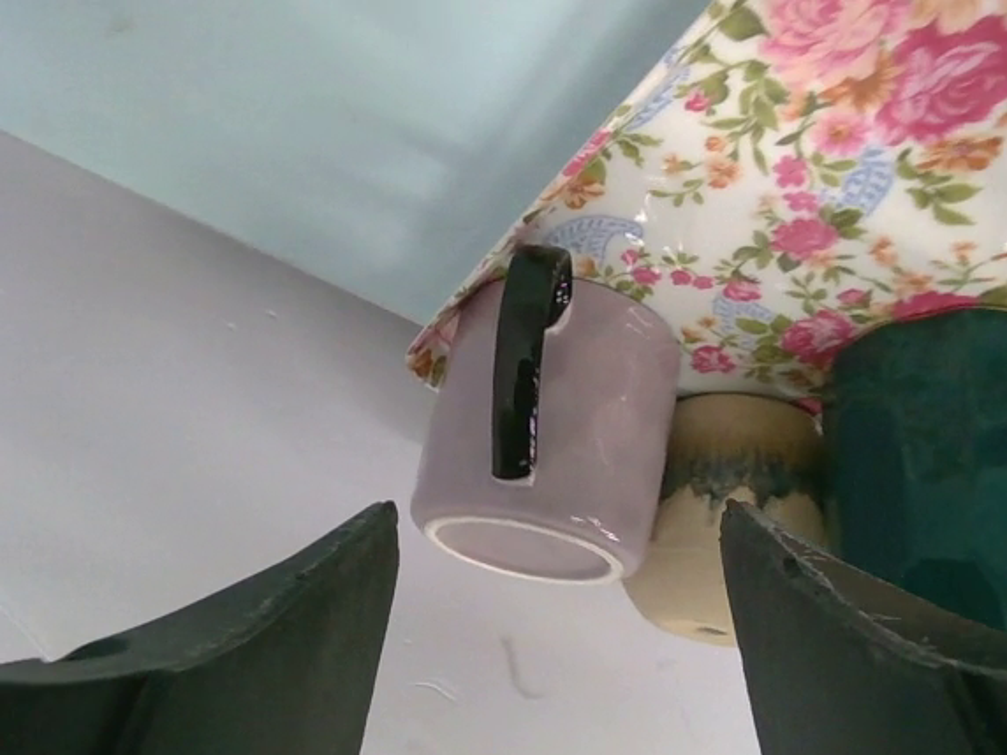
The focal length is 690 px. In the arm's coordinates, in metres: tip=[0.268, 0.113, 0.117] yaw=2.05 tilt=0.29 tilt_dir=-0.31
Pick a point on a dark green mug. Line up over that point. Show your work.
Dark green mug: at (969, 500)
Going straight down, the gripper lands at: (634, 181)
Error right in the picture ≈ 0.110 m
Error up in the picture ≈ -0.042 m
Picture right, in the arm's axes = (cos(yaw), sin(yaw)) = (cos(2.05), sin(2.05)) = (-0.461, 0.887)
Picture up, in the arm's axes = (-sin(yaw), cos(yaw)) = (-0.887, -0.461)
Move = error right × picture right + error up × picture up = 0.110 × (-0.461, 0.887) + (-0.042) × (-0.887, -0.461) = (-0.013, 0.117) m
Target = tip + move = (0.268, 0.113) + (-0.013, 0.117) = (0.255, 0.230) m
Length of the move = √((-0.013)² + 0.117²) = 0.118 m
Lined up before the move (within 0.02 m)? 0.118 ≥ 0.02, so no
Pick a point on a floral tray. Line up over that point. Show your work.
Floral tray: at (828, 171)
Going straight down, the gripper lands at: (634, 181)
Error right in the picture ≈ 0.051 m
Error up in the picture ≈ 0.012 m
Picture right, in the arm's axes = (cos(yaw), sin(yaw)) = (cos(2.05), sin(2.05)) = (-0.461, 0.887)
Picture up, in the arm's axes = (-sin(yaw), cos(yaw)) = (-0.887, -0.461)
Move = error right × picture right + error up × picture up = 0.051 × (-0.461, 0.887) + 0.012 × (-0.887, -0.461) = (-0.034, 0.040) m
Target = tip + move = (0.268, 0.113) + (-0.034, 0.040) = (0.234, 0.153) m
Length of the move = √((-0.034)² + 0.040²) = 0.052 m
Lined up before the move (within 0.02 m)? 0.052 ≥ 0.02, so no
